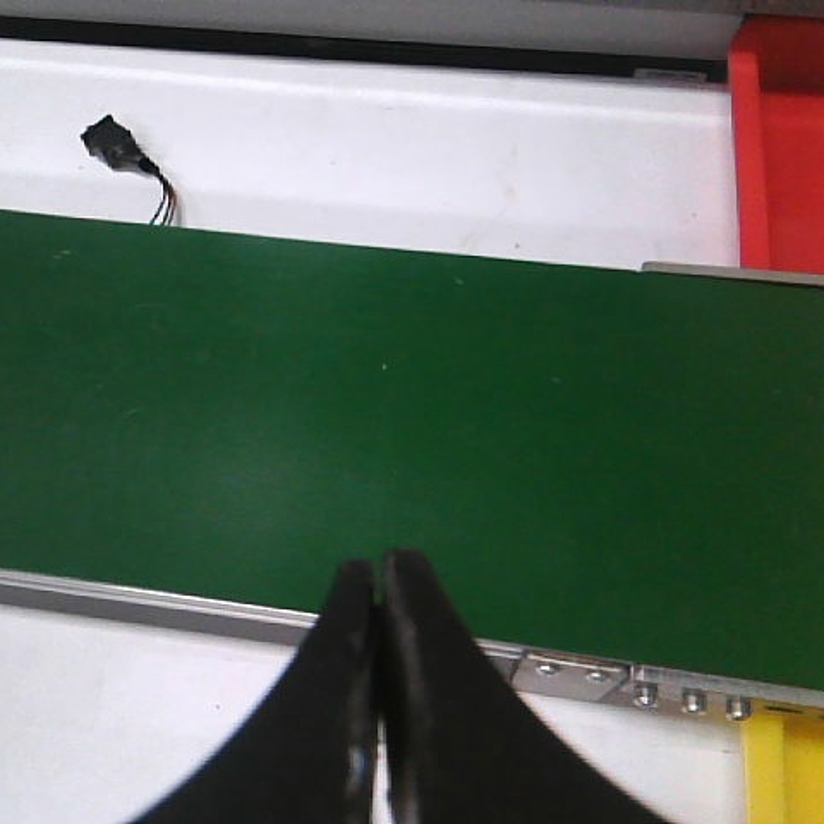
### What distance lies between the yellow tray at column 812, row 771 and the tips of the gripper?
0.273 meters.

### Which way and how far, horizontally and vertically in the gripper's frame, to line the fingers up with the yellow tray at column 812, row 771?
0.156 meters to the right and 0.169 meters down.

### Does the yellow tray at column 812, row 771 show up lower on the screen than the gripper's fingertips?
Yes.

